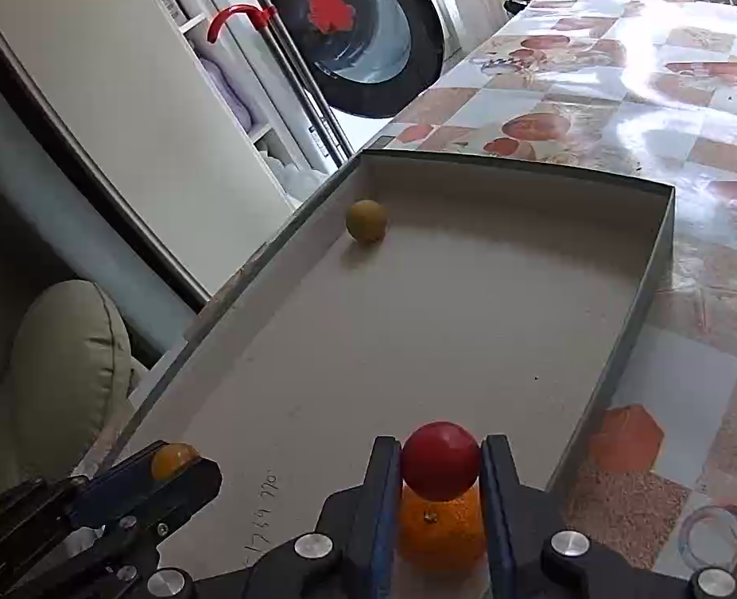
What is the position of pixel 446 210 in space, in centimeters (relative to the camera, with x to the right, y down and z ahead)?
(4.8, -5.6, 29.9)

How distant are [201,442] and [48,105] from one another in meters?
0.678

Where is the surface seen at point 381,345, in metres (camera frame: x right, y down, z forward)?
(0.006, 0.023, 0.250)

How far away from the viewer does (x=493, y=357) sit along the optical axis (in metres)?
0.216

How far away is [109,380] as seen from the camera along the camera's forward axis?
1.775 feet

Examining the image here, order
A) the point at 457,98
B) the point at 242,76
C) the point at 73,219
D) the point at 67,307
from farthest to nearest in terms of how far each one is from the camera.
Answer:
1. the point at 242,76
2. the point at 73,219
3. the point at 67,307
4. the point at 457,98

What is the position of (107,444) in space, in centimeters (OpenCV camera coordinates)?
(-18.9, 9.8, 30.2)

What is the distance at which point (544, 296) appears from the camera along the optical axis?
0.225 meters

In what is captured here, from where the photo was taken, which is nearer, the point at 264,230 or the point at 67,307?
the point at 67,307

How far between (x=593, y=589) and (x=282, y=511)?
0.177m

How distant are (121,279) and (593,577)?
924mm

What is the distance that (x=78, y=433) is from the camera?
0.514 metres

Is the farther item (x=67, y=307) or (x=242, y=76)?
(x=242, y=76)

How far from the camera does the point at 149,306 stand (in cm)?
88.7

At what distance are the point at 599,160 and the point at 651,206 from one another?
8.4 cm

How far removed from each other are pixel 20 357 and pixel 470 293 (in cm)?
71.4

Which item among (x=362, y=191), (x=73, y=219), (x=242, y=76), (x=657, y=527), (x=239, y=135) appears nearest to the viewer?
(x=657, y=527)

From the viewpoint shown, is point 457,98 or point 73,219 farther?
point 73,219

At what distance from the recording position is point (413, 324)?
0.249m

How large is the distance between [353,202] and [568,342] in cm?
18.1

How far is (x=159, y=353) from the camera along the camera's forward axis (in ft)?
3.006

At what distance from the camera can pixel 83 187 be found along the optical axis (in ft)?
2.444

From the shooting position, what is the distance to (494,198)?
27.6 centimetres
